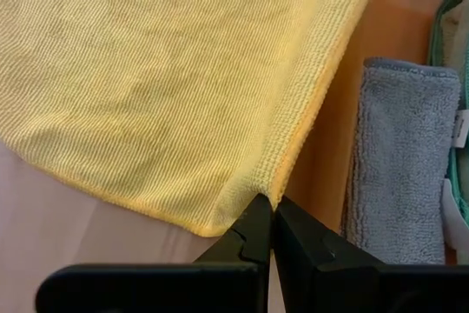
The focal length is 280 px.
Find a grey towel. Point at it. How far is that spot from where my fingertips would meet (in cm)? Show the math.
Where the fingertips would meet: at (275, 208), depth ≈ 11.0 cm
Grey towel: at (404, 156), depth ≈ 15.6 cm
Ahead = object depth - fingertip depth = 15.6 - 11.0 = 4.6 cm
Right of the fingertips ≈ 7.6 cm
Down from the fingertips ≈ -2.0 cm
Distance = sqrt(ahead^2 + right^2 + down^2) = sqrt(4.6^2 + 7.6^2 + (-2.0)^2) = 9.1 cm
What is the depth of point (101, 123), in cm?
17.1
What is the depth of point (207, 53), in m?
0.188
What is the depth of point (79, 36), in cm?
18.3
